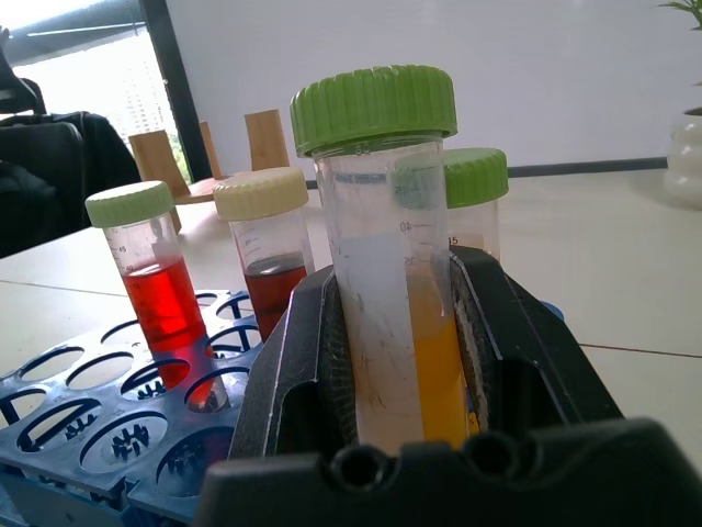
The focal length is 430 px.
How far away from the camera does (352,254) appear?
8.3cm

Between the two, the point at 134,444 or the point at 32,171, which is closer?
the point at 134,444

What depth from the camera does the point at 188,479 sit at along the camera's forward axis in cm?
12.4

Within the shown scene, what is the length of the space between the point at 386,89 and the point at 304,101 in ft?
0.050

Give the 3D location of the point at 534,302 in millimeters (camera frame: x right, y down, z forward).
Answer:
(32, 7, 72)

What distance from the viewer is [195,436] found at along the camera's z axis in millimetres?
136

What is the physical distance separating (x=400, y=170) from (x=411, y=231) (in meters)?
0.011

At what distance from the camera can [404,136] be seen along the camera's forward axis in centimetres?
7.5

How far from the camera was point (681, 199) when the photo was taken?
1.209 ft

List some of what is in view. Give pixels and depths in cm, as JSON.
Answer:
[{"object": "green cap", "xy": [476, 178], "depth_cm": 11.9}, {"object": "pale green-capped tube", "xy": [377, 251], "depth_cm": 8.1}]

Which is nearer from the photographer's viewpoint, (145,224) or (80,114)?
(145,224)

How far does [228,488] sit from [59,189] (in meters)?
1.044

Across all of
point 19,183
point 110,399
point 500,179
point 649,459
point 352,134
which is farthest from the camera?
point 19,183

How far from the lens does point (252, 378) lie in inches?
2.67

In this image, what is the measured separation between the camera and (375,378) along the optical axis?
0.289 feet

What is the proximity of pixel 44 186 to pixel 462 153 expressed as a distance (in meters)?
0.991

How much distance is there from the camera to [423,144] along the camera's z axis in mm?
78

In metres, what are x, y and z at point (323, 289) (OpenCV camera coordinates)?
(-0.005, 0.005, 0.088)
